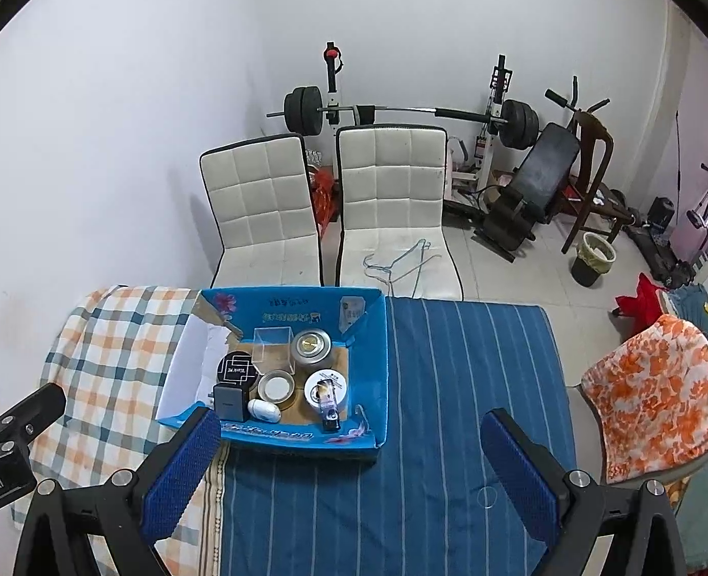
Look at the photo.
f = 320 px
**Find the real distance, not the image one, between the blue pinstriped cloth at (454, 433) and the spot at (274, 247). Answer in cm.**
Just about 93.0 centimetres.

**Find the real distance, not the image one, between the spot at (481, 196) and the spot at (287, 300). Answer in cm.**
Just about 179.4 centimetres.

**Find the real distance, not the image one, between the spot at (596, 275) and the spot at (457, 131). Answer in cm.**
Just about 123.9 centimetres.

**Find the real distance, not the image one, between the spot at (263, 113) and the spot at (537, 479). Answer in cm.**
Just about 212.6 centimetres.

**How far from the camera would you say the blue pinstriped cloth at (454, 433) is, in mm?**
About 434 millimetres from the camera.

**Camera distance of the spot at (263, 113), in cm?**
The spot at (263, 113) sits about 171.9 centimetres away.

